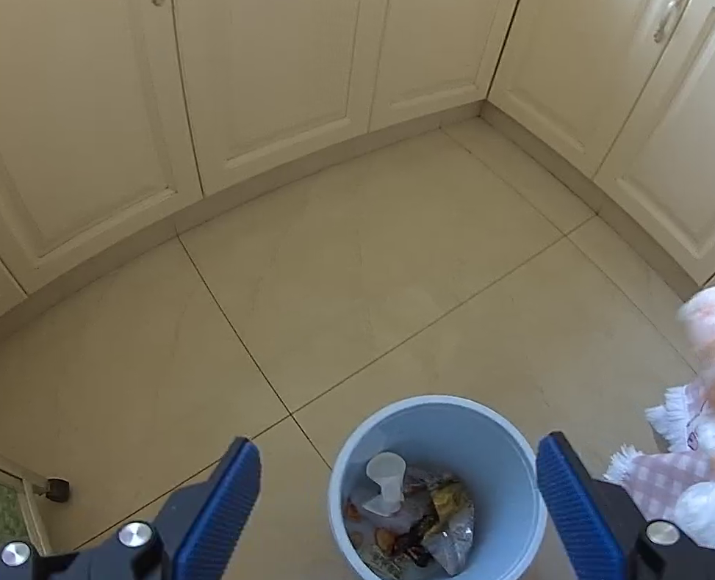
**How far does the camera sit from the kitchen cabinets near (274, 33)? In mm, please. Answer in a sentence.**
In this image, the depth of the kitchen cabinets near (274, 33) is roughly 720 millimeters.

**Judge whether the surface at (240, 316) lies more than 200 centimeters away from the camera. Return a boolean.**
false

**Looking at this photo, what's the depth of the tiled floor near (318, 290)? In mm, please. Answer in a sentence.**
From the lens, the tiled floor near (318, 290) is about 914 millimeters away.

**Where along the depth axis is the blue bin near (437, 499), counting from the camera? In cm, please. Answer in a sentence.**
Relative to the camera, the blue bin near (437, 499) sits at a depth of 59.9 centimeters.

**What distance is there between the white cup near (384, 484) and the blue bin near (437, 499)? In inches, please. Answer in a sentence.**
In the real scene, the white cup near (384, 484) and the blue bin near (437, 499) are separated by 3.7 inches, point to point.

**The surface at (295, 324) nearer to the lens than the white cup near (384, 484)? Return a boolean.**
false

